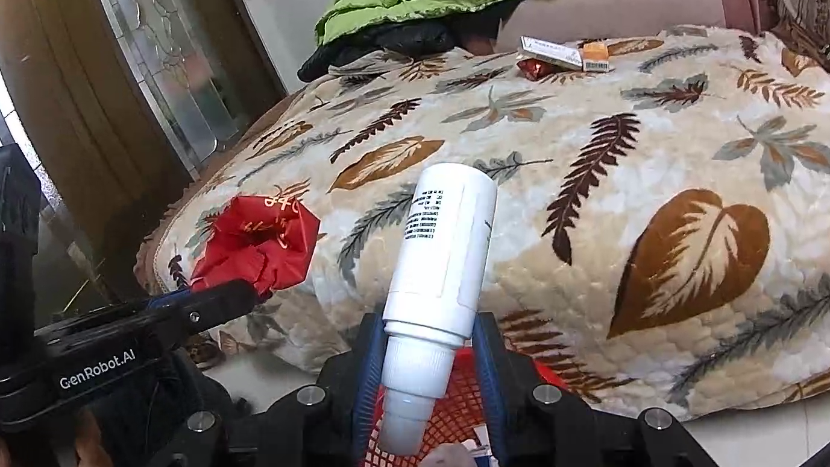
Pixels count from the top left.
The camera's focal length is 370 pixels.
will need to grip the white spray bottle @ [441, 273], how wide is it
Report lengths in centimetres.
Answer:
3 cm.
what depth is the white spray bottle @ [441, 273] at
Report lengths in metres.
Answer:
0.11 m.
